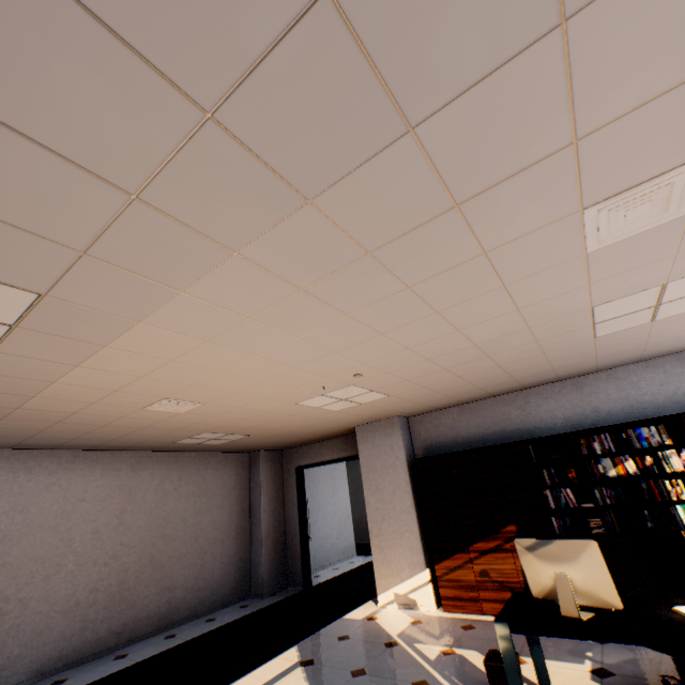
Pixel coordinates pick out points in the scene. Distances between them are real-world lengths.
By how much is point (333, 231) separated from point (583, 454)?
495 centimetres

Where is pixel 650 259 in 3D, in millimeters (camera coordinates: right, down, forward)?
(2088, -563, 2324)

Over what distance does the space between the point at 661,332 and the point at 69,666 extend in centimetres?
887

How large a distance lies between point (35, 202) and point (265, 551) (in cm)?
812

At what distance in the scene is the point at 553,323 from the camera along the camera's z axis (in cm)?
317

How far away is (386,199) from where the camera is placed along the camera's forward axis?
5.12ft

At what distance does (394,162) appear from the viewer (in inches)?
54.5

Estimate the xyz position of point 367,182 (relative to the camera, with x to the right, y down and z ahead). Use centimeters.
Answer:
(11, -68, 146)

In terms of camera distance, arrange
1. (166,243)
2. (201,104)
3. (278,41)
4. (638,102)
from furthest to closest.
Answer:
(166,243) → (638,102) → (201,104) → (278,41)

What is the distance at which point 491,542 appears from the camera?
5000mm

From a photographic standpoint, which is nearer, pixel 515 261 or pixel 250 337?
pixel 515 261

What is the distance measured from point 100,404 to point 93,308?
2184 mm

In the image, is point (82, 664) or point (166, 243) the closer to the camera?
point (166, 243)

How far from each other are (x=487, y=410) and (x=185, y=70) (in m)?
6.05

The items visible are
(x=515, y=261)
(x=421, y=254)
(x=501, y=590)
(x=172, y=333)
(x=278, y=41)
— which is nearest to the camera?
(x=278, y=41)

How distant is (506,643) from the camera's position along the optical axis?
2627 millimetres

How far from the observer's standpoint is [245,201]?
4.84ft

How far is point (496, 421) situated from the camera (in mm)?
5781

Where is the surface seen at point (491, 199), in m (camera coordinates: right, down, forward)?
(0.71, -0.68, 1.64)

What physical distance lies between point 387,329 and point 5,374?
3.11 metres

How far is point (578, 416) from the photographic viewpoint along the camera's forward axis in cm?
513

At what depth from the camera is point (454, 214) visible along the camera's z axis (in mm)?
1701

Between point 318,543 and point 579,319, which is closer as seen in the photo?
point 579,319
